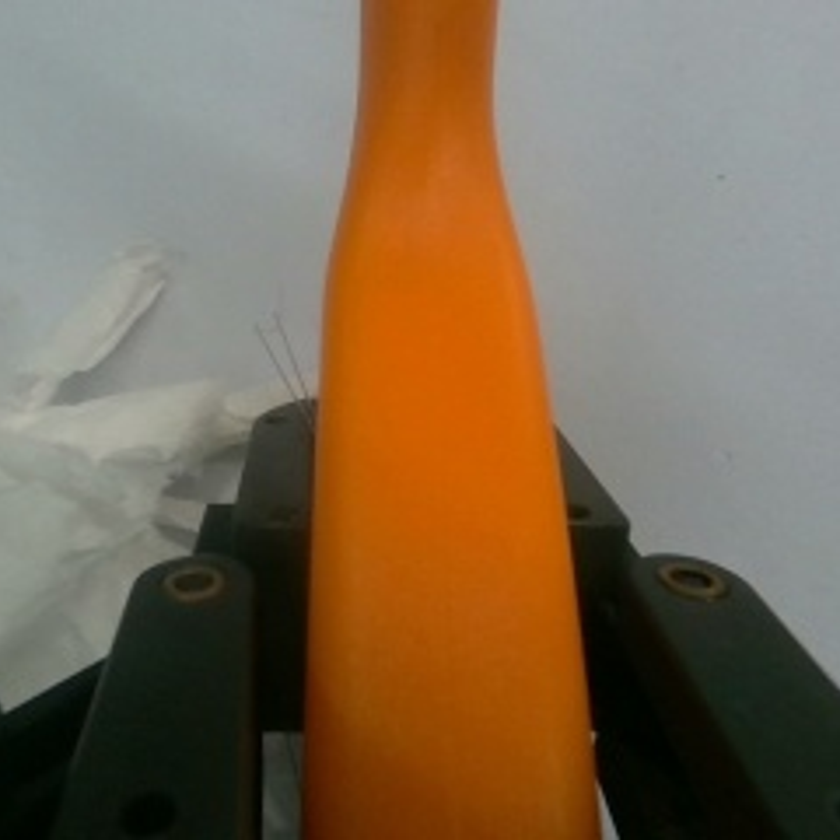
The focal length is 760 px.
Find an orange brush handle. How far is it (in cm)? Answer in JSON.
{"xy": [449, 736], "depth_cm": 6.4}
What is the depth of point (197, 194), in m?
0.171
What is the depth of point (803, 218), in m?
0.162
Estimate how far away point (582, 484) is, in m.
0.088
